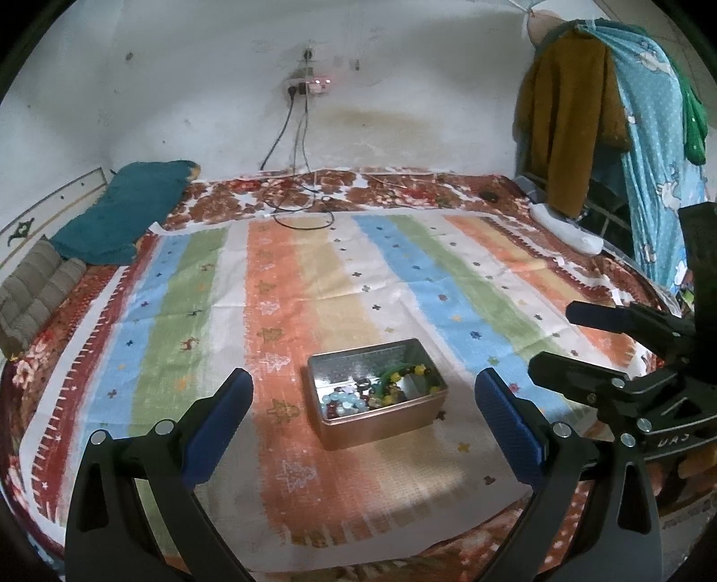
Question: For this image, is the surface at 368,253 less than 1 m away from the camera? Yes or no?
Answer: Yes

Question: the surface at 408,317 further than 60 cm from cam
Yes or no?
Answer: No

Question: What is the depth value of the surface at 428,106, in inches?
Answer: Roughly 39.8 in

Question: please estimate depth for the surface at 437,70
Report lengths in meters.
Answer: Roughly 0.894 m

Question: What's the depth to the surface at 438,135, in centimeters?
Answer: Roughly 111.4 cm

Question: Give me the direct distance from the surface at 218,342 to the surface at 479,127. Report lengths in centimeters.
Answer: Roughly 143.4 cm

